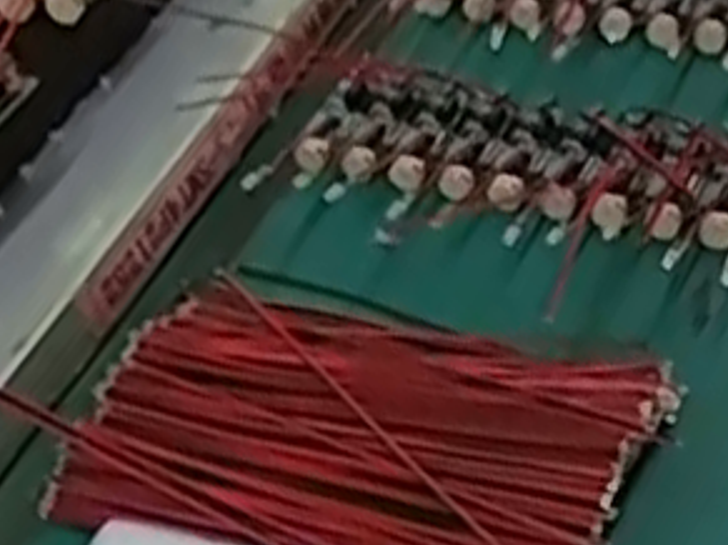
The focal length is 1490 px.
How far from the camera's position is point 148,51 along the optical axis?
495 millimetres

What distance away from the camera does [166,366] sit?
38.7cm

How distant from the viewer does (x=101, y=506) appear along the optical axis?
0.371 metres

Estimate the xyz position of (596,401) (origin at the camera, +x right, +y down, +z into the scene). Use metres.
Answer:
(0.056, 0.031, 0.354)

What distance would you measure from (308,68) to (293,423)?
153 mm

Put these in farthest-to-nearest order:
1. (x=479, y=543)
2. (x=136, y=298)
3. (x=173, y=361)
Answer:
(x=136, y=298) > (x=173, y=361) > (x=479, y=543)

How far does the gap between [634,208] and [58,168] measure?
0.565 feet

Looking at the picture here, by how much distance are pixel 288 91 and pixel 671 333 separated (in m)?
0.158

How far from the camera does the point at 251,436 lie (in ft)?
1.214

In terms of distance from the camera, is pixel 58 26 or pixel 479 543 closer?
pixel 479 543

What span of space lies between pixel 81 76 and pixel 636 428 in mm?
210

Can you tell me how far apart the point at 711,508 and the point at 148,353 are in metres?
0.148

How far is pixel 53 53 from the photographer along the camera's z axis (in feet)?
1.482

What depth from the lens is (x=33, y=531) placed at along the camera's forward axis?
381 millimetres

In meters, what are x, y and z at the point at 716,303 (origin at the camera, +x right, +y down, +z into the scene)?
(0.095, 0.008, 0.395)

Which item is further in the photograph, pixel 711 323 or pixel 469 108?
pixel 469 108

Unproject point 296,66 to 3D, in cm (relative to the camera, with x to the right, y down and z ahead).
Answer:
(-2.1, -6.5, 48.2)

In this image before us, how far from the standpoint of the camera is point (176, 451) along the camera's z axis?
37.3 cm

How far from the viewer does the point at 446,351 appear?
0.377m

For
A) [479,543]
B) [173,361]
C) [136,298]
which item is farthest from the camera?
[136,298]

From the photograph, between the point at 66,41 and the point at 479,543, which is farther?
the point at 66,41

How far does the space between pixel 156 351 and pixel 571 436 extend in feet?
0.363

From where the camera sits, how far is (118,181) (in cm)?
44.8
